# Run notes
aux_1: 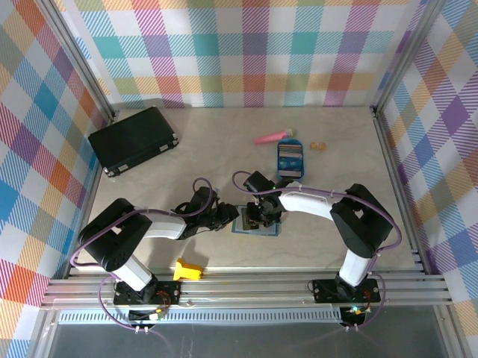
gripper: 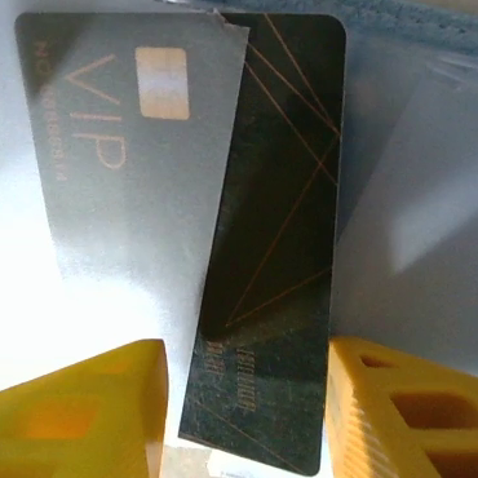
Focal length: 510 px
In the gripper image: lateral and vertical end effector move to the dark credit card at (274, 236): 5 mm right and 26 mm up
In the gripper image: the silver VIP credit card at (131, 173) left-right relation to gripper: Left
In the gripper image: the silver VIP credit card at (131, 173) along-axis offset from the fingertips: 15 mm
